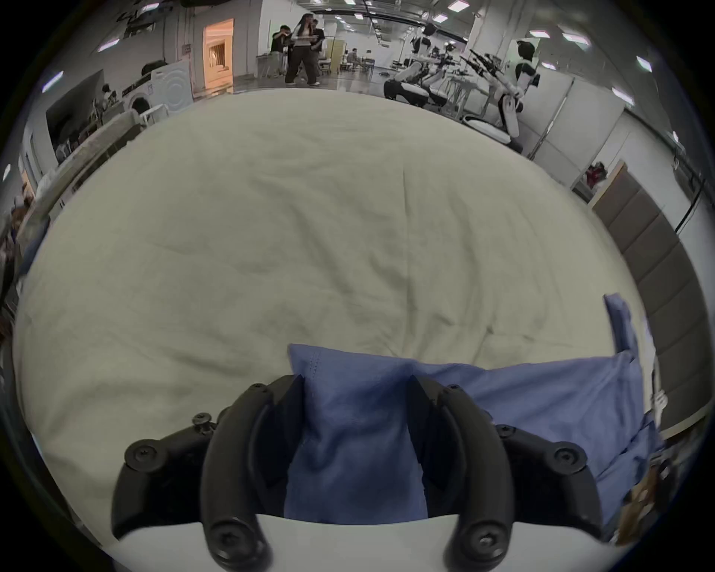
Could you estimate how far the surface at [421, 385] is from the camera?
10.2 centimetres
Could you estimate how far the surface at [373, 154] is from the camera?
23.2 centimetres
Could you estimate how far the surface at [412, 214] is from the camera?
17.6 centimetres
Could you estimate how far the surface at [209, 288] is from the camera?
11.2 centimetres
Could you estimate how far the surface at [251, 167] is from the camera?
18.5 centimetres
Could you estimate how far the surface at [257, 368] is from the camera?
9.6 centimetres
How far does the camera sit from the surface at [276, 119]?
27.8 centimetres
How far is it from the surface at [421, 385] over to the surface at [251, 167]?
24.8 centimetres
